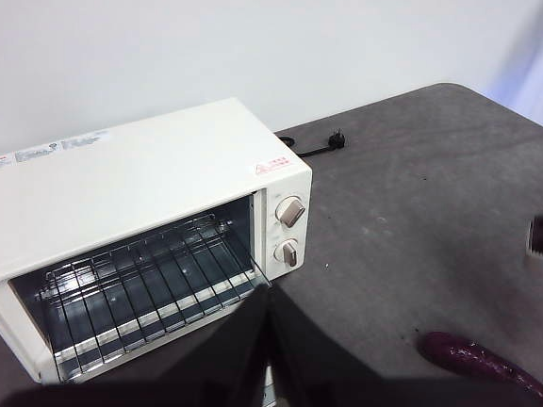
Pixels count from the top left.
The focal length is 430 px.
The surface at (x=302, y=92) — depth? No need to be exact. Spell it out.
ninety-three centimetres
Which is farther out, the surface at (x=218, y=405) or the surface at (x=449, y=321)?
the surface at (x=449, y=321)
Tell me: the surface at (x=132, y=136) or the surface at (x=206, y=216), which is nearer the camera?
the surface at (x=132, y=136)
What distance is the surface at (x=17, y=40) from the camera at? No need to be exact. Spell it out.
sixty-one centimetres
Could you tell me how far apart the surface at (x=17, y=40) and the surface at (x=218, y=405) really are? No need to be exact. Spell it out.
seventy centimetres
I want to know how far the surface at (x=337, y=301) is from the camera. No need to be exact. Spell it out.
sixty-one centimetres
